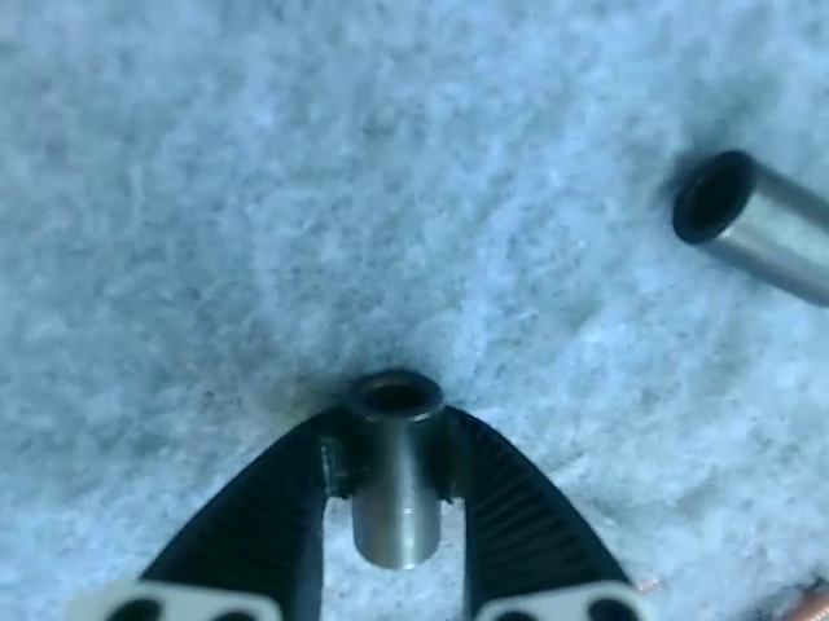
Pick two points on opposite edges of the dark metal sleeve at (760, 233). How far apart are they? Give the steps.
Real span ≈ 1.7 cm
Opposite edges: (744, 269), (787, 179)
Span in the image = √((787 − 744)² + (269 − 179)²) = 100 px
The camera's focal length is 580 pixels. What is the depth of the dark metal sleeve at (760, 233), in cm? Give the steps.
Depth = focal length × real span / span in the image = 580 × 1.7 / 100 = 9.9 cm
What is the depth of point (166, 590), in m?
0.073
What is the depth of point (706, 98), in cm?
10.7
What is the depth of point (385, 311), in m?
0.112
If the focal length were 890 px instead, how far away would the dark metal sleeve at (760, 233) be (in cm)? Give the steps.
Depth = focal length × real span / span in the image = 890 × 1.7 / 100 = 15.1 cm
